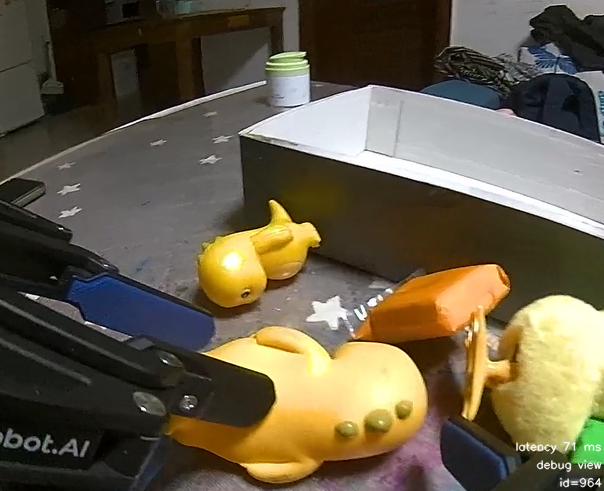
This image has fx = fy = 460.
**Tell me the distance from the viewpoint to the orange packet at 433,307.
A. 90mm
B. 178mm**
B

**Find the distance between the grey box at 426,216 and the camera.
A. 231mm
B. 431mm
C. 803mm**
A

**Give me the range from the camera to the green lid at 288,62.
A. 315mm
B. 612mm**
B

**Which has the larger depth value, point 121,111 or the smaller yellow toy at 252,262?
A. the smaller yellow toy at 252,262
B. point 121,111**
B

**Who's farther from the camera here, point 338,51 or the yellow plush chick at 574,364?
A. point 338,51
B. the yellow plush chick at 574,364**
A

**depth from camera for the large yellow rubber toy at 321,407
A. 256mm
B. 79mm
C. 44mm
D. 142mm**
D

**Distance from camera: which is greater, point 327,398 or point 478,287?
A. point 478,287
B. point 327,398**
A

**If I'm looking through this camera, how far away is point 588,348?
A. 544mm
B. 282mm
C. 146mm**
C

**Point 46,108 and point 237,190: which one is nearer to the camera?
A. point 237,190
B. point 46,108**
A

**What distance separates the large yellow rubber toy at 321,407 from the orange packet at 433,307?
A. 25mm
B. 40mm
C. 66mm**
C

